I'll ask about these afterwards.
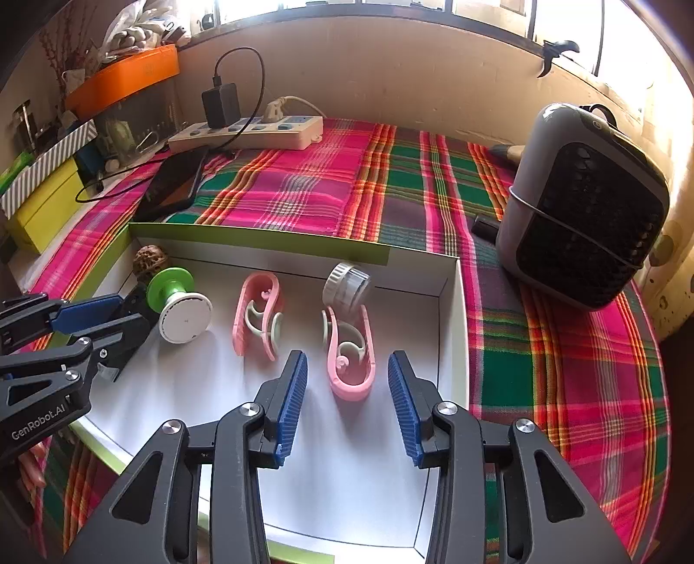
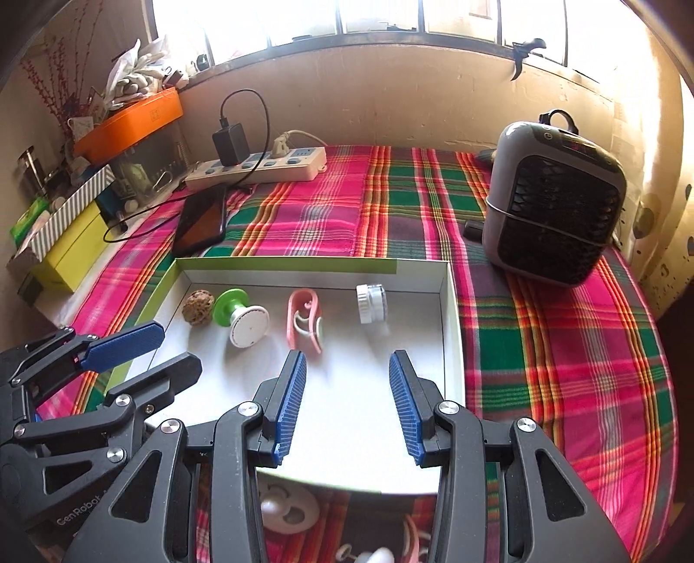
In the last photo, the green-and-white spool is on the left.
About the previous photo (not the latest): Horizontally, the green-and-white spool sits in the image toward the left.
